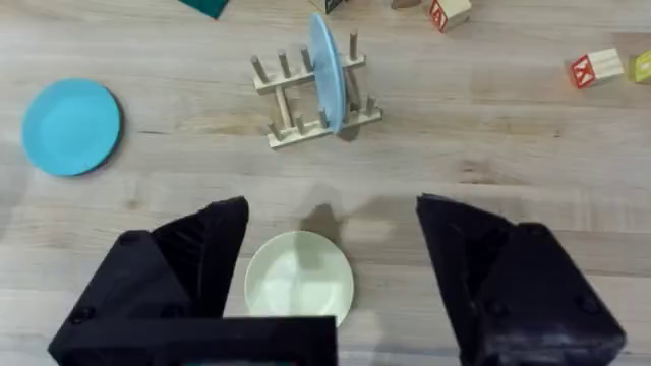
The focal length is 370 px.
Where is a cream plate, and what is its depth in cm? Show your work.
Location: (300, 277)
Edge pixels: (246, 269), (353, 282)
Apparent span = sqrt((353 - 246)**2 + (282 - 269)**2) = 108 px
True span ~ 11.4 cm
Distance from the camera = focal length * true span / apparent span = 370 * 11.4 / 108 = 39.1 cm
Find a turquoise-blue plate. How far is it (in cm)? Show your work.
Location: (70, 128)
Edge pixels: (21, 127), (122, 127)
Apparent span = 122 - 21 = 101 px
True span ~ 11.9 cm
Distance from the camera = focal length * true span / apparent span = 370 * 11.9 / 101 = 43.6 cm
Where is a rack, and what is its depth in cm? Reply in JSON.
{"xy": [304, 97], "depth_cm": 42.6}
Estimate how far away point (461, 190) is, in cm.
40.5
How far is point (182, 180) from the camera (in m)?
0.418
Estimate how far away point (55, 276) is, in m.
0.408
